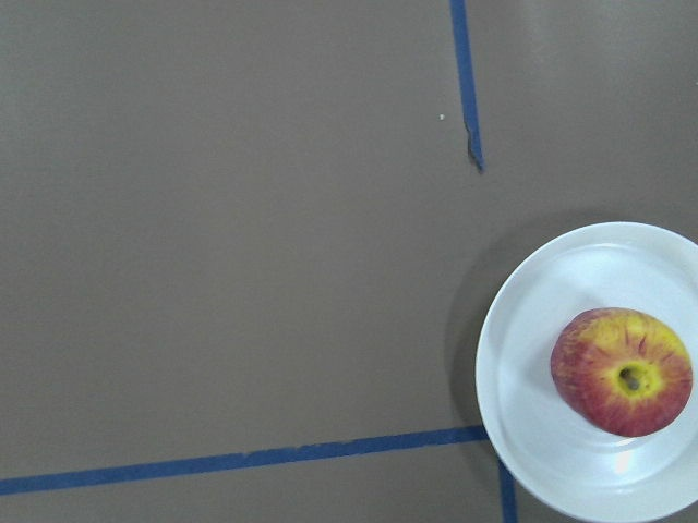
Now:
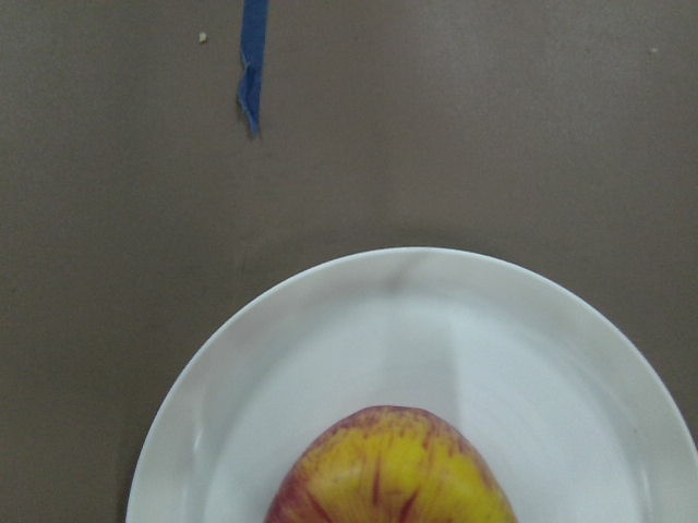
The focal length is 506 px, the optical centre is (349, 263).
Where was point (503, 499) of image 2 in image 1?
[675, 336]
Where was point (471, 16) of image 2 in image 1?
[593, 82]
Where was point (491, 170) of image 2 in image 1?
[617, 173]
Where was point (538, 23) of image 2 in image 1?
[631, 81]
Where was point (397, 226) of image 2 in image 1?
[571, 212]
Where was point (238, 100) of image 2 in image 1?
[469, 152]
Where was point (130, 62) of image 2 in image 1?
[402, 138]
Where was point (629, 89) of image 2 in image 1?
[687, 114]
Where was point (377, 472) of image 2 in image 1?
[626, 331]
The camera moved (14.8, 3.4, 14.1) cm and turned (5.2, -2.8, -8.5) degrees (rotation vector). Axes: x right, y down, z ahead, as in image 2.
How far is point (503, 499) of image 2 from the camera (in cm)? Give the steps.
In image 1: (675, 336)
Lens distortion: small
Without the rotation = (675, 336) rotated by (-5.2, 2.8, 8.5) degrees = (700, 439)
Disparity in x = 700 − 503 = 197 px
Pixels from centre = 700 − 349 = 351 px
Depth = (focal length × move right − pixels from centre × move ahead) ÷ disparity = (506 × 14.8 − 351 × 14.1) ÷ 197 = (7488.8 − 4949.1) ÷ 197 = 2539.7 ÷ 197 = 12.9 cm
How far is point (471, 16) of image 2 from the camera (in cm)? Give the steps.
In image 1: (593, 82)
Lens distortion: small
Without the rotation = (593, 82) rotated by (-5.2, 2.8, 8.5) degrees = (639, 168)
Disparity in x = 639 − 471 = 168 px
Pixels from centre = 639 − 349 = 290 px
Depth = (focal length × move right − pixels from centre × move ahead) ÷ disparity = (506 × 14.8 − 290 × 14.1) ÷ 168 = (7488.8 − 4089) ÷ 168 = 3399.8 ÷ 168 = 20.2 cm
